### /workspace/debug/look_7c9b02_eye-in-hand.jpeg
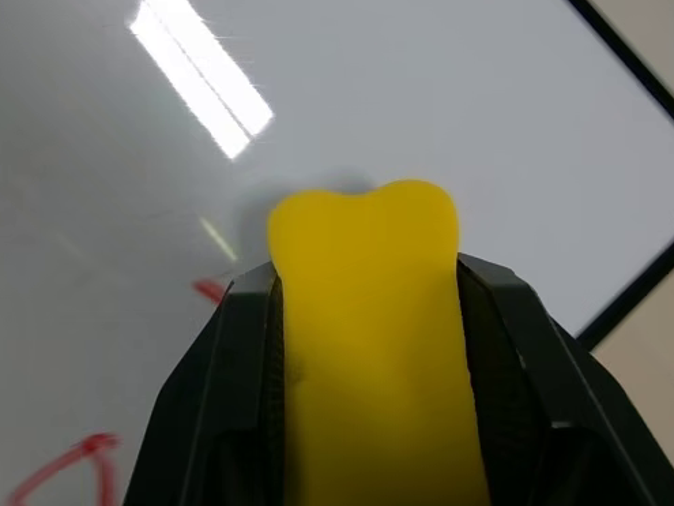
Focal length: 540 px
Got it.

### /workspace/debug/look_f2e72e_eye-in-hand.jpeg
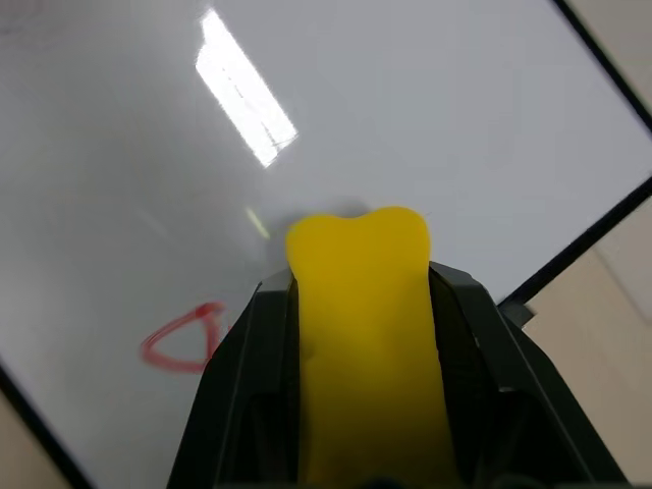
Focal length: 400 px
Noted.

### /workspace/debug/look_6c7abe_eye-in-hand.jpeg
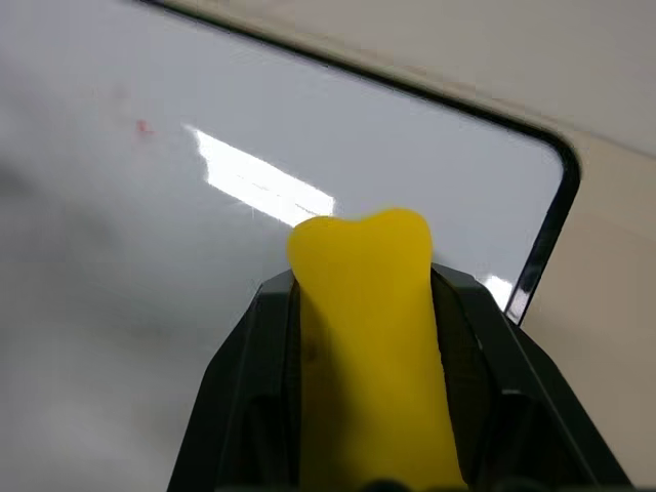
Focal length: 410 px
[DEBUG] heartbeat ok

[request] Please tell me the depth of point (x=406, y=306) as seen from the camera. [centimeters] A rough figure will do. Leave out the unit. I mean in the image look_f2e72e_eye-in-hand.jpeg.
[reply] 8
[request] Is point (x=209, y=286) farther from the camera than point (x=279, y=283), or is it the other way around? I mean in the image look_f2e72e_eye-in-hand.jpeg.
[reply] point (x=209, y=286)
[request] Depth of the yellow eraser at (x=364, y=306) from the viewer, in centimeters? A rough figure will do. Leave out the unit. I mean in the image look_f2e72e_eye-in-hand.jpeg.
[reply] 8
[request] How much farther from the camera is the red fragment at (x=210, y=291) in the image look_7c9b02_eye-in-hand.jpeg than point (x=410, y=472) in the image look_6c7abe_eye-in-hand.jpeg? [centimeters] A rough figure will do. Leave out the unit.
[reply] 4
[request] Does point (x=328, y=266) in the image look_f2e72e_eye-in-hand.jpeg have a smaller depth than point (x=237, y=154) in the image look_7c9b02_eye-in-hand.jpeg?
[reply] yes
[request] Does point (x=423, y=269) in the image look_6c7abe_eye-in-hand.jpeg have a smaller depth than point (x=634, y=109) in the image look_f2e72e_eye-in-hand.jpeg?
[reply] yes
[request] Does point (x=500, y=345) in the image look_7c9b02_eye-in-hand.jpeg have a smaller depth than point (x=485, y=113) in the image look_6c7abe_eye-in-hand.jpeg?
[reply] yes
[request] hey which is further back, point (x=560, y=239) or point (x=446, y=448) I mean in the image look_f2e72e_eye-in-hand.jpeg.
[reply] point (x=560, y=239)
